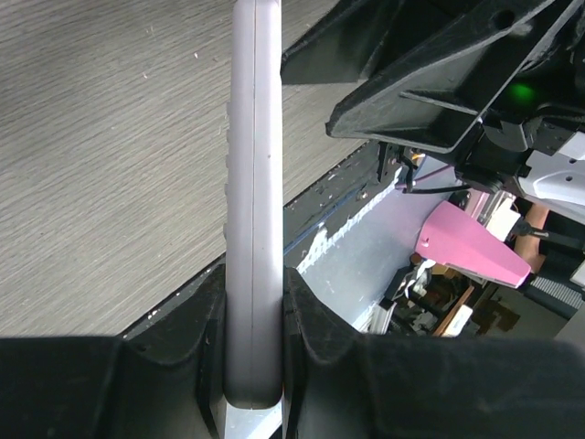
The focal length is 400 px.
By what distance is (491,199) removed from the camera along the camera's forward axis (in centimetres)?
108.9

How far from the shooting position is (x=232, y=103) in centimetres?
12.2

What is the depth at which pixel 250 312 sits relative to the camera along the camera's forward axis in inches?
4.20

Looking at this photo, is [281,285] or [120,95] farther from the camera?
[120,95]

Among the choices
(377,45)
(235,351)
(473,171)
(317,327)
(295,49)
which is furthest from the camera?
(473,171)

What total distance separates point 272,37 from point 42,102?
118 millimetres

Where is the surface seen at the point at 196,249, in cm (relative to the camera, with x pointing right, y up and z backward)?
(-7.7, -2.4, -31.3)

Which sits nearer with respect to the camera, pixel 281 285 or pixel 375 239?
pixel 281 285

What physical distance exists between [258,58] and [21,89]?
11.5 centimetres

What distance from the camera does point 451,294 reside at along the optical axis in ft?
13.218

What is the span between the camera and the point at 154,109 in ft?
0.722

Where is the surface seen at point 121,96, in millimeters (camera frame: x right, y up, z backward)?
(-90, 65, -200)

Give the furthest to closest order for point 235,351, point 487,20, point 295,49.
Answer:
1. point 295,49
2. point 487,20
3. point 235,351

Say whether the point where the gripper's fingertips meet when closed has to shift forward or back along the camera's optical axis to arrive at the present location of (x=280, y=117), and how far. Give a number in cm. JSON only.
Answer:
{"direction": "back", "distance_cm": 2.5}

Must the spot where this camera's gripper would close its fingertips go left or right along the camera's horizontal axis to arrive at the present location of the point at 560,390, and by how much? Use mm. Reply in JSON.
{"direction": "right", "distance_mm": 37}

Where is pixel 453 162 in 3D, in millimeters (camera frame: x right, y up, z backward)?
(200, 71, -509)

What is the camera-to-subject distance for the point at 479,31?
16.5 cm

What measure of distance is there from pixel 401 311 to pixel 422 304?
1.144 feet

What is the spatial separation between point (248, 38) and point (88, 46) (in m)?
0.098

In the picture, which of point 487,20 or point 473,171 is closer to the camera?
point 487,20

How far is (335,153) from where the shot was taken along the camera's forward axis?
406 mm

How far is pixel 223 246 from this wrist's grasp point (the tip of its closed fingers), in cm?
19.6

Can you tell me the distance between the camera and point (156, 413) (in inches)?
1.77

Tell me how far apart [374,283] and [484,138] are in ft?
1.268

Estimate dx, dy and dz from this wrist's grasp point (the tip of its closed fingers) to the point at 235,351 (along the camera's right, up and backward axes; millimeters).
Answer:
(1, -16, 45)

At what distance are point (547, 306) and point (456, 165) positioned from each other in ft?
14.748

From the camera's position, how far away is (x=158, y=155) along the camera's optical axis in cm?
23.8
